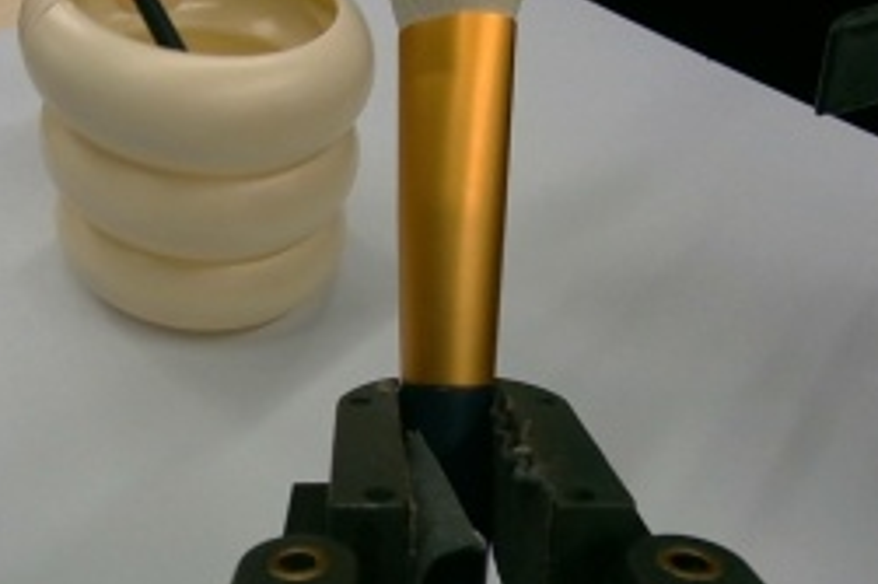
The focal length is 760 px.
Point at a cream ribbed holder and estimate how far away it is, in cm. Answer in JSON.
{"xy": [197, 138], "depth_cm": 20.2}
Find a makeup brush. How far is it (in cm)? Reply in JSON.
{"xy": [166, 26], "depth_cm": 23.7}
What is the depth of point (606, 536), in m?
0.071
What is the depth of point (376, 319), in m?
0.288
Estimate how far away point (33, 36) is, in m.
0.202
